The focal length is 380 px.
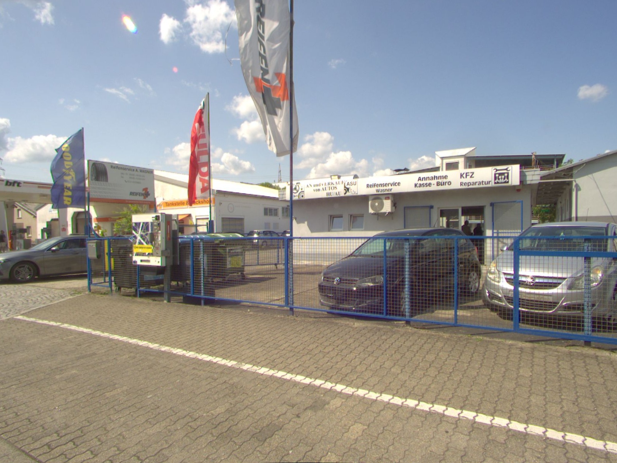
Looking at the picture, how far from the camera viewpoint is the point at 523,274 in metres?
4.59

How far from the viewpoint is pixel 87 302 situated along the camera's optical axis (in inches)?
309

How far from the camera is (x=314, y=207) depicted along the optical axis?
16.9 metres

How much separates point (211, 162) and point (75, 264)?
5603mm

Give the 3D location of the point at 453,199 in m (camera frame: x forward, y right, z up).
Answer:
(13.86, 5.27, 1.13)

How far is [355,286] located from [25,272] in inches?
429

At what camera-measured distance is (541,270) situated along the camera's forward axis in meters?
5.34

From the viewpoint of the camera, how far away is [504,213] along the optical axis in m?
13.0

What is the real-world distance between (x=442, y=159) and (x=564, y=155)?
1990 cm

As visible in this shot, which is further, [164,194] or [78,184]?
[164,194]

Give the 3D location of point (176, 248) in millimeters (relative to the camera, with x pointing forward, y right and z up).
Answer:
(7879, -2749, -348)

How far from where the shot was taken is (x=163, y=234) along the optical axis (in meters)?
7.54

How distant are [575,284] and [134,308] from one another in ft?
23.4

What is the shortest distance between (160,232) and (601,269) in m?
7.01

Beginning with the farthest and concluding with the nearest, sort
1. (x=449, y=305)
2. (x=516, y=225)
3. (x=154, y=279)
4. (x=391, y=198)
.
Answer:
(x=391, y=198), (x=516, y=225), (x=154, y=279), (x=449, y=305)

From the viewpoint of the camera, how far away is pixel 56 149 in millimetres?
16907

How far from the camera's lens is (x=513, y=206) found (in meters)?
12.9

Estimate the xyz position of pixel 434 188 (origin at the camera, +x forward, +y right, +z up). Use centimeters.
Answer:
(1352, 446, 148)

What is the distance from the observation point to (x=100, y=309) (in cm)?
709

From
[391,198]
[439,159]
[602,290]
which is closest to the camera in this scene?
[602,290]

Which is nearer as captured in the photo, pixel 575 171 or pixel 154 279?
pixel 154 279

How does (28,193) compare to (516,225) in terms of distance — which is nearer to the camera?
(516,225)

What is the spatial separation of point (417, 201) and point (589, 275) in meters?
10.5
